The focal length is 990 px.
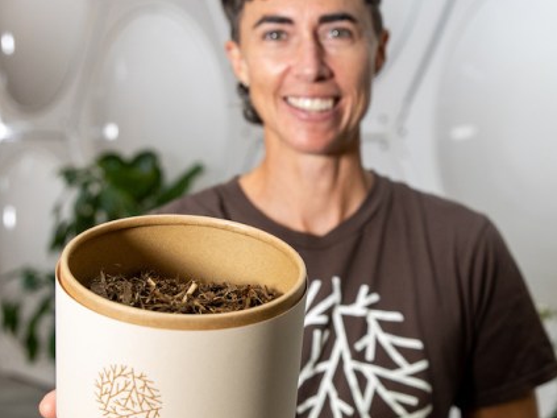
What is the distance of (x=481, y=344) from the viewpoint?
1044 millimetres

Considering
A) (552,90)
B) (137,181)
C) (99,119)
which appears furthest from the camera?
(99,119)

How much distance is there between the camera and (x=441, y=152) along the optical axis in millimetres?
2851

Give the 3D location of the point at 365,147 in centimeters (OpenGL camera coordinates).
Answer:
(28, 20, -319)

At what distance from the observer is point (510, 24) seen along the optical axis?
265cm

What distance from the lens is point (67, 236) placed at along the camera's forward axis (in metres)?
3.71

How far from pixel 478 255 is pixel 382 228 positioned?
105mm

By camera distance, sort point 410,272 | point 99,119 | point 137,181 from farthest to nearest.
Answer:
point 99,119
point 137,181
point 410,272

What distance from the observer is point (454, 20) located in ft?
9.33

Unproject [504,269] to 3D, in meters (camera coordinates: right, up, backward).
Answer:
(0.24, -0.06, -1.05)

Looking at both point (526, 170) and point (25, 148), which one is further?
point (25, 148)

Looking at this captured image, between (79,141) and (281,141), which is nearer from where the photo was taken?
(281,141)

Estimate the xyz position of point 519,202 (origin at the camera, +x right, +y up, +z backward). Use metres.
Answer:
(0.65, 0.02, -2.63)

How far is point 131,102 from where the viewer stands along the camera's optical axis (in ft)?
13.2

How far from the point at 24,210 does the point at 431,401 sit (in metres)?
3.84

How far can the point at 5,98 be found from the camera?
487cm

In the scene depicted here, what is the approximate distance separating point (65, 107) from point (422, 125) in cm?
203

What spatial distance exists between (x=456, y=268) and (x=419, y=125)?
1.98 metres

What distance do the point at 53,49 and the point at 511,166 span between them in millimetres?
2476

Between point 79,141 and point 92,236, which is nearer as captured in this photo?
point 92,236

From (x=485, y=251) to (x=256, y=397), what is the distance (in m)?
0.47

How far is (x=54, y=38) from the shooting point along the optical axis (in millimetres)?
4441

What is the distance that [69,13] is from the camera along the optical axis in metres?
4.36
